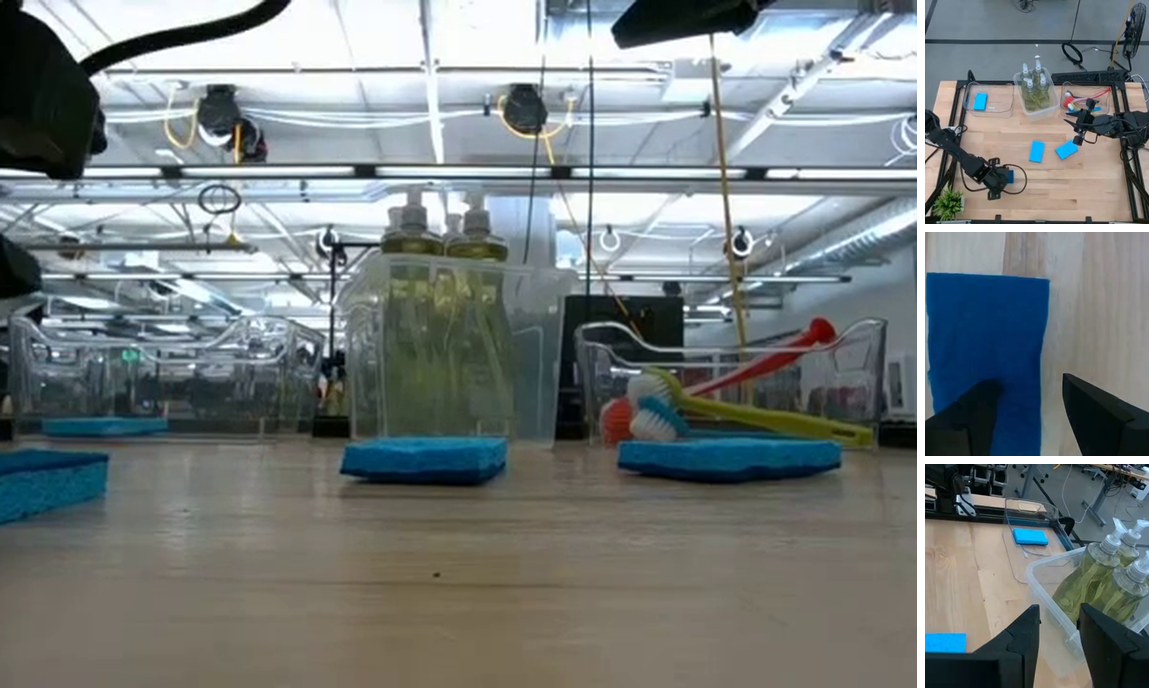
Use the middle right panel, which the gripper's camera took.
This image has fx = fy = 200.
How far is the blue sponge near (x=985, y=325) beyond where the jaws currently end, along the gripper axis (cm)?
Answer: 0.9
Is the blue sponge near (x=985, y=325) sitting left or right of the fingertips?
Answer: left
